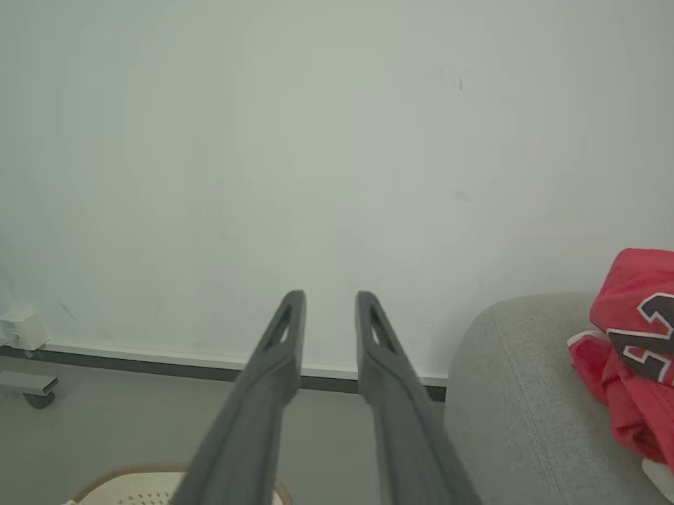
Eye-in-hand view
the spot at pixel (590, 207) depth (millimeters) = 516
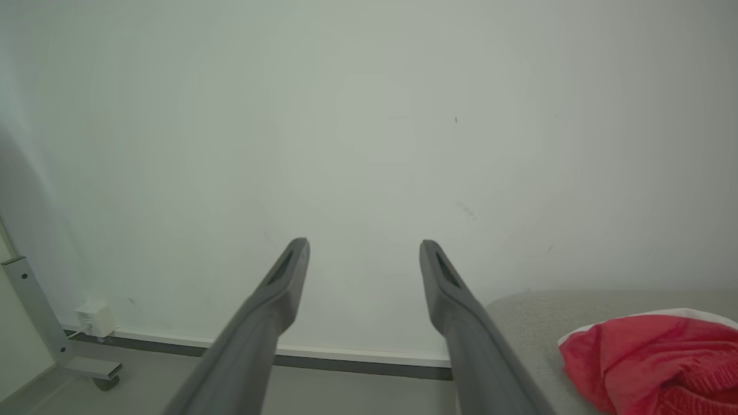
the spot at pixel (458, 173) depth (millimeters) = 511
